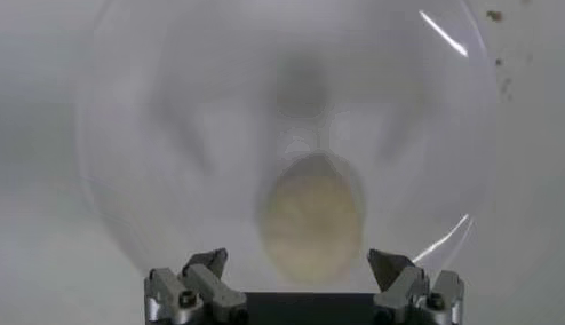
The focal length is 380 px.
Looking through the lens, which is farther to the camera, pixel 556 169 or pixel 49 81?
pixel 556 169

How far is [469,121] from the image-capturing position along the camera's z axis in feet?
0.999

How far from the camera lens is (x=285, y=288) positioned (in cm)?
29.4

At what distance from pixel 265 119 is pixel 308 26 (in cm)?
7.8

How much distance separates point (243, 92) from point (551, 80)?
26.1cm

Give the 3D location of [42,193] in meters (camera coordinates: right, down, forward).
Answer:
(-0.180, 0.024, 0.279)

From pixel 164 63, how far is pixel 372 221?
20.0 cm

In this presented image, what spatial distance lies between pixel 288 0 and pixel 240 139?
111mm

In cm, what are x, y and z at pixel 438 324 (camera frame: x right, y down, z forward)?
(5.9, 6.1, 14.0)

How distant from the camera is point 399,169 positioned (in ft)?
0.986

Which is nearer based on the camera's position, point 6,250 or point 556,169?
point 6,250

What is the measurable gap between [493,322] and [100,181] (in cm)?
34.4

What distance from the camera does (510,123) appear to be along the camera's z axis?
314mm

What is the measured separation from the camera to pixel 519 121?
0.315 m

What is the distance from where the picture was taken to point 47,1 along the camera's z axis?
27.3 cm

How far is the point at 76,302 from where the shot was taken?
0.284 meters

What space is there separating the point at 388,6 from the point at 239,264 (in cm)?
23.2

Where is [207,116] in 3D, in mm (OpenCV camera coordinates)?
(-57, -35, 284)

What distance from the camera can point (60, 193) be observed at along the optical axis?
280 mm

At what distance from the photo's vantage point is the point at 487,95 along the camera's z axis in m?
0.306
